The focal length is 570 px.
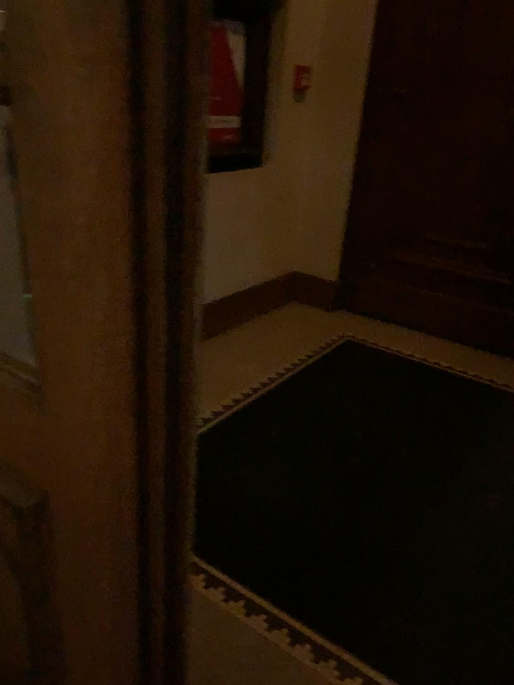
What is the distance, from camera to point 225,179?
3.25 meters

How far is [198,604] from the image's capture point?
1.68 m

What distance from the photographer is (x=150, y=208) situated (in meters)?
0.50

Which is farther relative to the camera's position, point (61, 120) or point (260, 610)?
point (260, 610)

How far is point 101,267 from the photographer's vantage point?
1.80ft

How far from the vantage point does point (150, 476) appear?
0.62 meters

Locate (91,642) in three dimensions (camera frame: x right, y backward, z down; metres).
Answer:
(-0.24, -0.81, 0.44)

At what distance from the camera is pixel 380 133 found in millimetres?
3611

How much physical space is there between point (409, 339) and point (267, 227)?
1189 millimetres

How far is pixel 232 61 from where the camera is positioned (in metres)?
3.14

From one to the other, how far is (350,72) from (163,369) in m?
3.48

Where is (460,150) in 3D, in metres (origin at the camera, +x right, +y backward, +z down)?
(1.22, -3.37, -1.10)

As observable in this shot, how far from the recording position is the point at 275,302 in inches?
158

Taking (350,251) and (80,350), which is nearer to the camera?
(80,350)

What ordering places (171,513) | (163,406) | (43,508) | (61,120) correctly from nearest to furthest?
(61,120) → (163,406) → (171,513) → (43,508)

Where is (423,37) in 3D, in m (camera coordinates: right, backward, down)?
(0.98, -3.31, -1.74)

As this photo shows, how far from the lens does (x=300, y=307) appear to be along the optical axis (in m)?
4.04

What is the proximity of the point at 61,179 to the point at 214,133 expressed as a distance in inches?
110

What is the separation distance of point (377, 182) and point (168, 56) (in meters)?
3.46

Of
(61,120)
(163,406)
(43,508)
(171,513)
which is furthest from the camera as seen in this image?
(43,508)

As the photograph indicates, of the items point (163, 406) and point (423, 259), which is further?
point (423, 259)

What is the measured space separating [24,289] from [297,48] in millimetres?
2294

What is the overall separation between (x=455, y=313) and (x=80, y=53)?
137 inches
